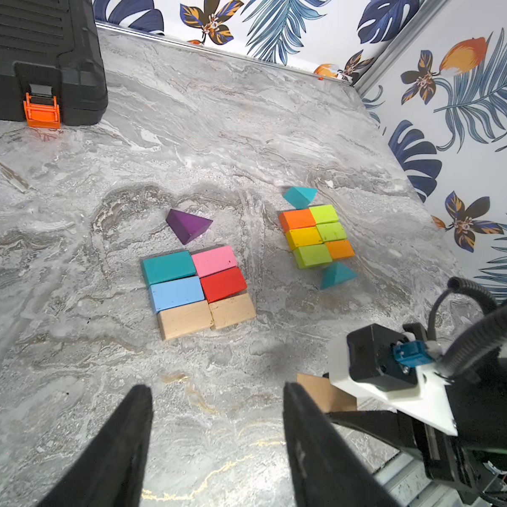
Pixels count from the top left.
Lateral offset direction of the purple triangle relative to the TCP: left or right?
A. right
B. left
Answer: B
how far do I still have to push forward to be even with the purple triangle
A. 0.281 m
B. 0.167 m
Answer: A
